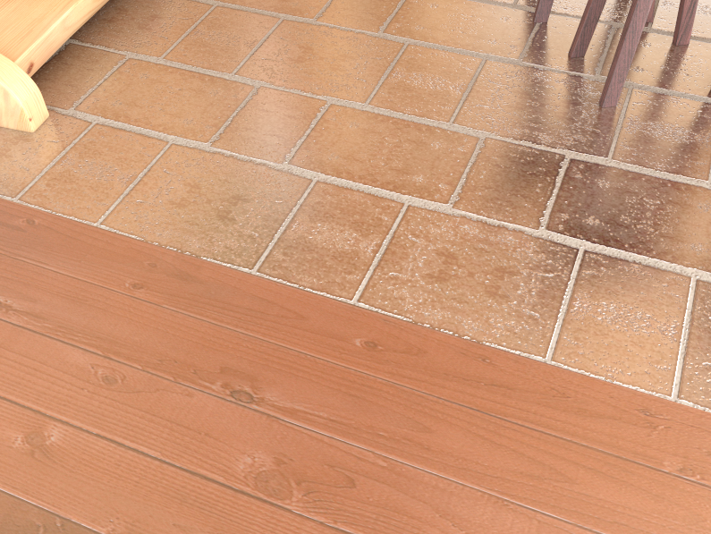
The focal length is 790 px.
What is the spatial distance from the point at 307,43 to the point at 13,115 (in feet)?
3.49

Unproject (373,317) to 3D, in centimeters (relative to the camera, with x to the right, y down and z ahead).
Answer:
(5, 13, 207)

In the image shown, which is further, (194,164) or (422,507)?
(194,164)

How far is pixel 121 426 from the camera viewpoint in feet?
6.14

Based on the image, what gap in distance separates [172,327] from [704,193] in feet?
5.18

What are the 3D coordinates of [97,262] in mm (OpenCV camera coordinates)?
(-725, -13, 2231)

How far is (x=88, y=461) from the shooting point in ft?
5.95

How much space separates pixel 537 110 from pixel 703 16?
3.01 ft

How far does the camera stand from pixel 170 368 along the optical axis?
1.98 m

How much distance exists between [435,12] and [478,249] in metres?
1.28

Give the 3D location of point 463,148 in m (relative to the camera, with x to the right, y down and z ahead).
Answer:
(0.34, -0.38, 2.51)

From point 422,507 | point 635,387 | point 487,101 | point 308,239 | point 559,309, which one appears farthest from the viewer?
point 487,101

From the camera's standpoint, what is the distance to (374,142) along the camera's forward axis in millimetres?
2548

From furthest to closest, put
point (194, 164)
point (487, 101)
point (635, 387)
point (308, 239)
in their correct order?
1. point (487, 101)
2. point (194, 164)
3. point (308, 239)
4. point (635, 387)

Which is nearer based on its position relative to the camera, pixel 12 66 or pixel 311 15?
pixel 12 66

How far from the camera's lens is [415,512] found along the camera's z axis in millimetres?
1705

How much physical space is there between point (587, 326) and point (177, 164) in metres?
1.34

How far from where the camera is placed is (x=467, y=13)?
3.07 m

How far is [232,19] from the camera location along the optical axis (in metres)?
3.09

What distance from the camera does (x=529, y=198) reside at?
2.35 m

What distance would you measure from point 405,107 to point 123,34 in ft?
3.87

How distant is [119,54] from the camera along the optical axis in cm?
295
